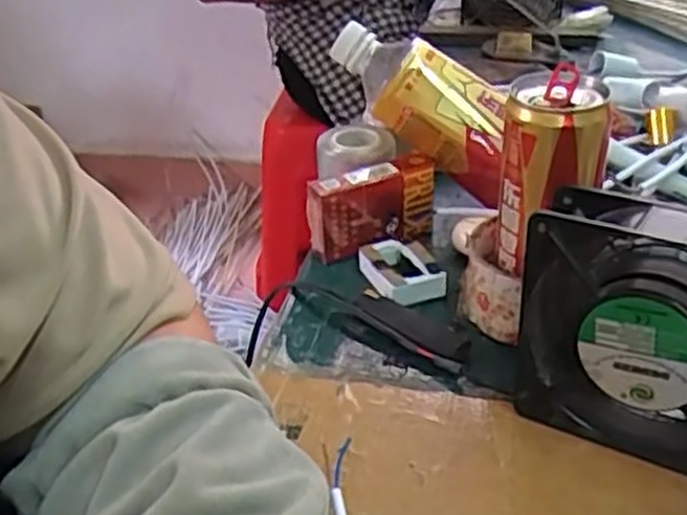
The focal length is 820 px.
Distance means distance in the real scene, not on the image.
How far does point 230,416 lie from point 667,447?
0.22 m

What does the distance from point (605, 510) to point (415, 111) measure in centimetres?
29.5

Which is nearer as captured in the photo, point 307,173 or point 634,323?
point 634,323

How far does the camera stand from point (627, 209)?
382 mm

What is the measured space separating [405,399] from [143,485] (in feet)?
0.64

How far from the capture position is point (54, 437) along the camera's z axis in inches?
12.46

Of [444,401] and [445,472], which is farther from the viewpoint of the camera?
[444,401]

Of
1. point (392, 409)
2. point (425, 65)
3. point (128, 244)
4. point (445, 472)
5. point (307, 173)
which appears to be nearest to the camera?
point (128, 244)

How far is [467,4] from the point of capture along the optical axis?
1.00m

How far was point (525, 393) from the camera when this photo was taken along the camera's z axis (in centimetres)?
42.2

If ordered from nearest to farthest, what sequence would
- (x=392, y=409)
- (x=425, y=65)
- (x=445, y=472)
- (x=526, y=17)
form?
(x=445, y=472) < (x=392, y=409) < (x=425, y=65) < (x=526, y=17)

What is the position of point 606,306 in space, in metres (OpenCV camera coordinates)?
(0.122, 0.023, 0.375)

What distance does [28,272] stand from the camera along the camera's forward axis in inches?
11.73

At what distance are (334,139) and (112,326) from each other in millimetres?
291

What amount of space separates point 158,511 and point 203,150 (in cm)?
201.3

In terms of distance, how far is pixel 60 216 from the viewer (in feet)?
1.03

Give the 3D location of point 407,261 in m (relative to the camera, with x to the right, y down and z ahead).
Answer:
(0.044, 0.002, 0.551)

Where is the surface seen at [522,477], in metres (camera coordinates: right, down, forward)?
(0.087, 0.107, 0.396)

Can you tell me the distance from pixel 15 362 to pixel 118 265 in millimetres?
58

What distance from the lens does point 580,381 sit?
1.343 feet

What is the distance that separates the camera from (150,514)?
0.893ft

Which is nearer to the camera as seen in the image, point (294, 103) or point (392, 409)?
point (392, 409)

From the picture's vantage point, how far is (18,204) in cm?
29.5
